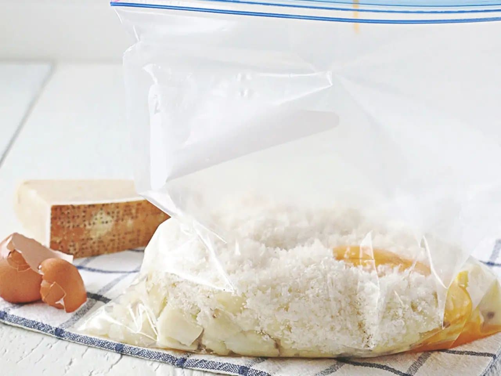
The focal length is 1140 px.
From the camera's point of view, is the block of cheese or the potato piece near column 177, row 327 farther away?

Comparing the potato piece near column 177, row 327 with the block of cheese, the object at greater depth is the block of cheese.

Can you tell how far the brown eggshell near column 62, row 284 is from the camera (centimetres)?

The estimated depth of the brown eggshell near column 62, row 284 from the camera is 86.7 centimetres.

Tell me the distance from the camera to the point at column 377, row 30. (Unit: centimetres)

In camera coordinates, the point at column 377, row 30 has a depth of 78.9 centimetres.

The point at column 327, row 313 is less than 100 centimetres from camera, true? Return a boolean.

True

